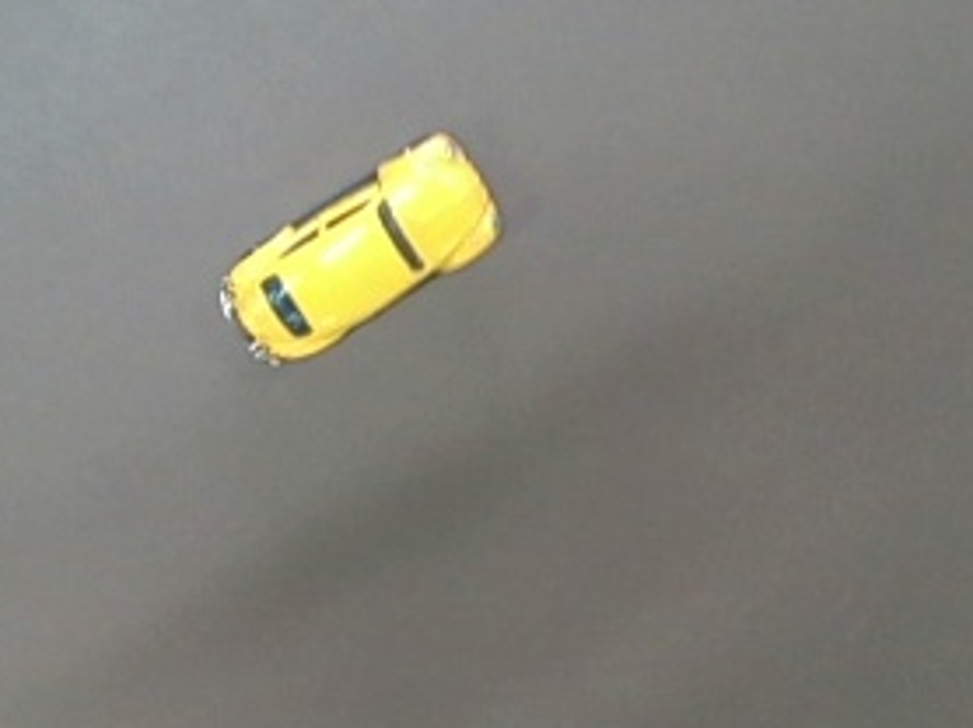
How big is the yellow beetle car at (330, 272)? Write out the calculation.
Actual size ~ 10.6 cm
Opposite edges: (242, 328), (482, 178)
Size in the image = sqrt((482 - 242)**2 + (328 - 178)**2) = 283 px
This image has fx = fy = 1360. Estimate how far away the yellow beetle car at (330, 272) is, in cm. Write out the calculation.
Distance = focal length * actual size / size in the image = 1360 * 10.6 / 283 = 50.9 cm
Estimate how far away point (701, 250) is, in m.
0.539
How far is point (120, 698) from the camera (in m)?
0.569
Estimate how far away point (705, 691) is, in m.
0.582
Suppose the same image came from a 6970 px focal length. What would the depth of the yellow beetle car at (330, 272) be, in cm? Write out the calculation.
Distance = focal length * actual size / size in the image = 6970 * 10.6 / 283 = 261.1 cm
